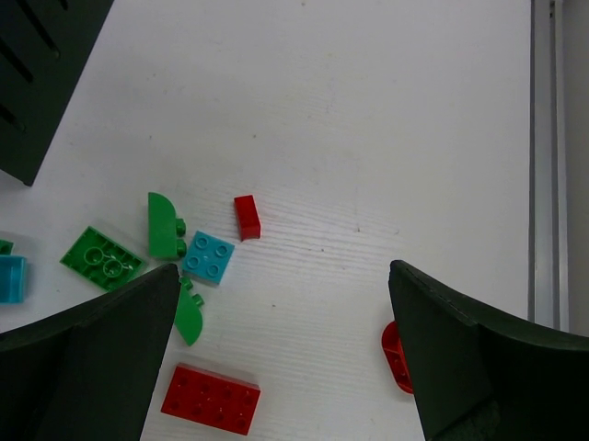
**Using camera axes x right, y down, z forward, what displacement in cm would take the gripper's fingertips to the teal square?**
-6.1, 0.6, 12.4

